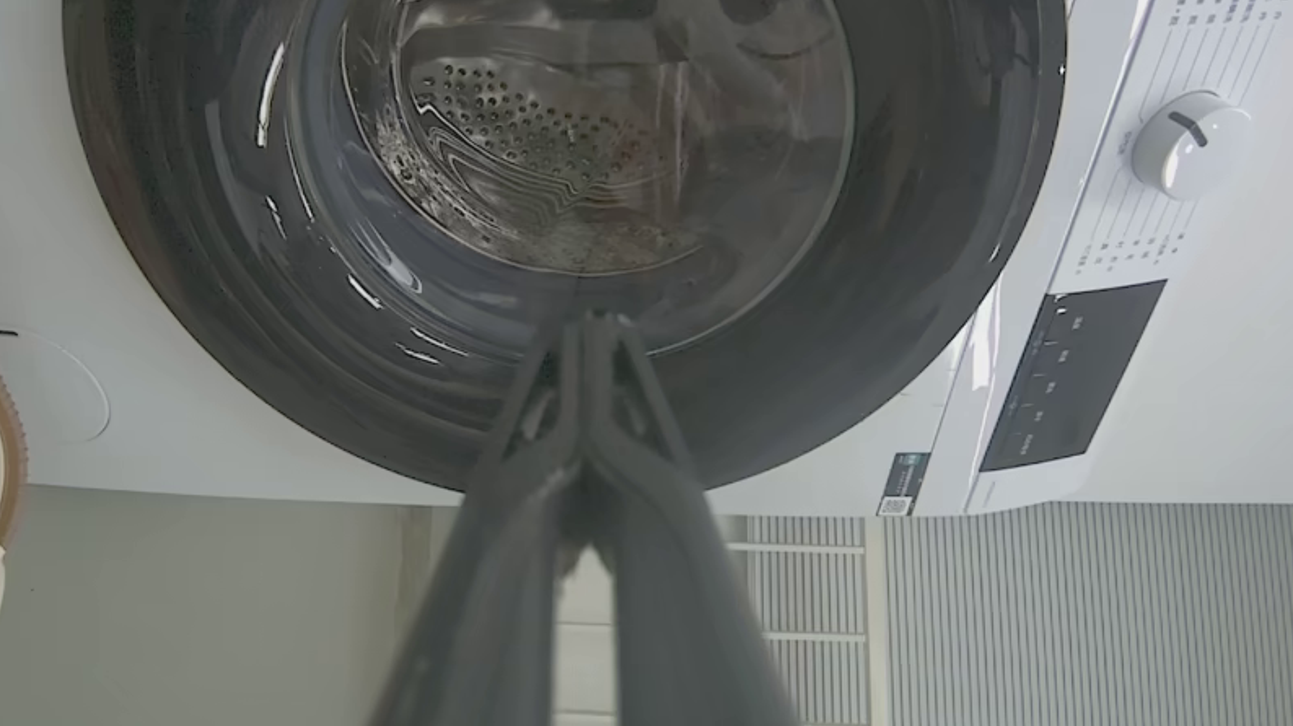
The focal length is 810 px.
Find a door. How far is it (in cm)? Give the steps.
Location: (183, 134)
Opposite edges: (74, 108), (1056, 108)
Apparent size = 1056 − 74 = 982 px
Physical size ≈ 48.9 cm
Distance = focal length × physical size / apparent size = 810 × 48.9 / 982 = 40.3 cm
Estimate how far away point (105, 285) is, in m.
0.515
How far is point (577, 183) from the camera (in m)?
0.510
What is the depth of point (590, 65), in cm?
46.3
